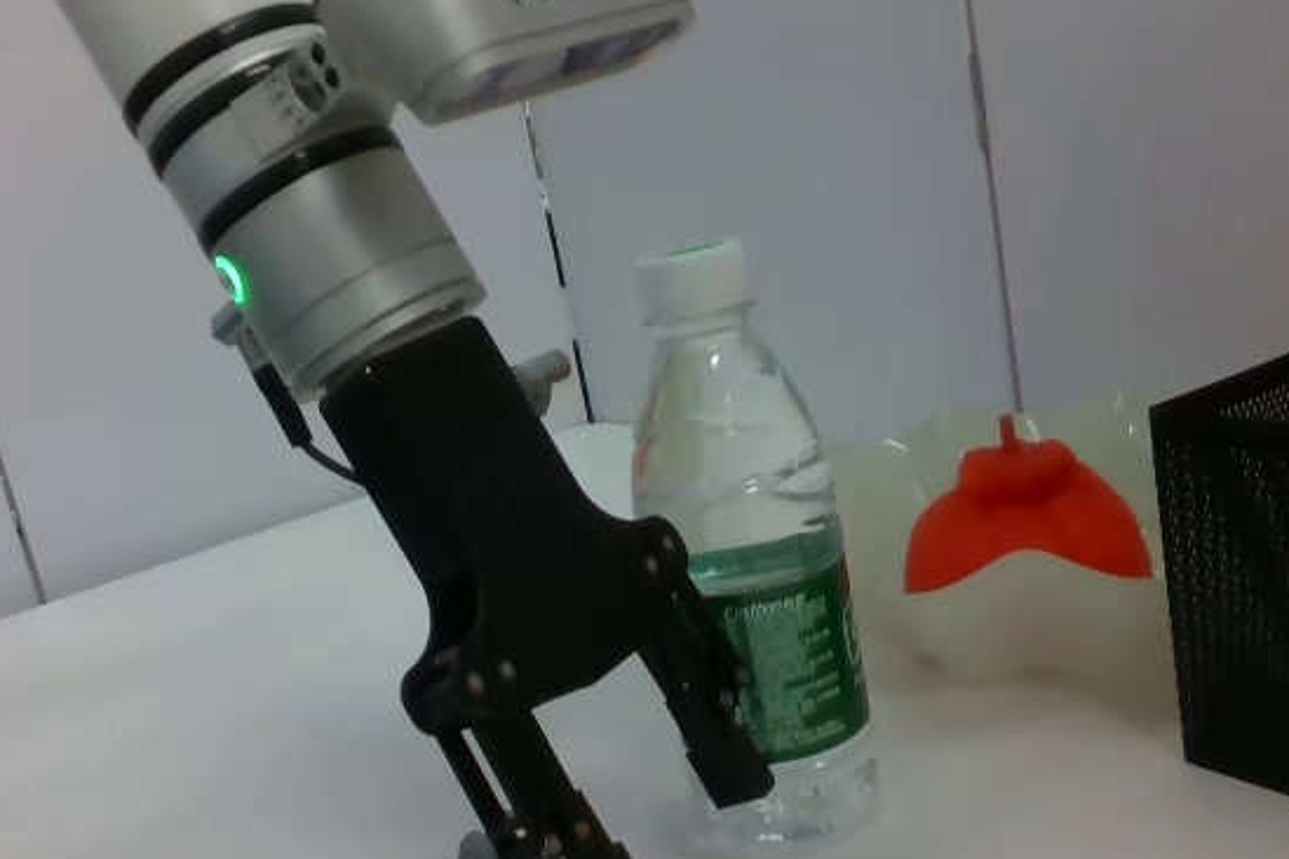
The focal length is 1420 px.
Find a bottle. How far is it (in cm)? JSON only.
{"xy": [729, 463], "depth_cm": 40.8}
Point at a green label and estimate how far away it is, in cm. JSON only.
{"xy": [792, 632], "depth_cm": 41.4}
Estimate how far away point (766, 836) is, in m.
0.435
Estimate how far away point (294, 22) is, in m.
0.320
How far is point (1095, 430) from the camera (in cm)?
62.6
